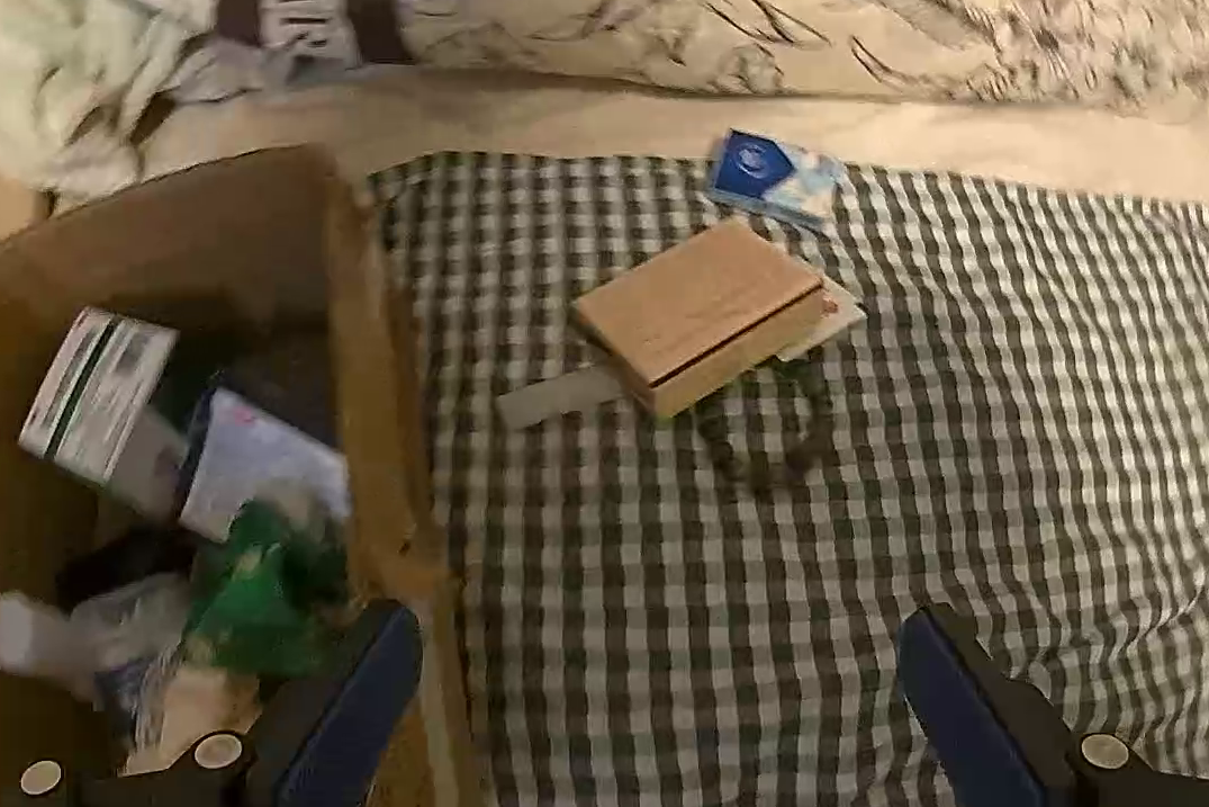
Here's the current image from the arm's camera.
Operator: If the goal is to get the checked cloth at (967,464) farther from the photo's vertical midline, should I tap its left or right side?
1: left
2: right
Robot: 1: left
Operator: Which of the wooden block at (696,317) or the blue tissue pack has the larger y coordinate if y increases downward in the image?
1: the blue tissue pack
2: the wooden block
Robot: 2: the wooden block
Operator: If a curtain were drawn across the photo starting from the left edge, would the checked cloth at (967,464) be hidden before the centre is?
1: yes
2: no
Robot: 2: no
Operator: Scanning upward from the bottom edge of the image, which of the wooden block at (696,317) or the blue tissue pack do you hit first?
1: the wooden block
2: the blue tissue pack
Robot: 1: the wooden block
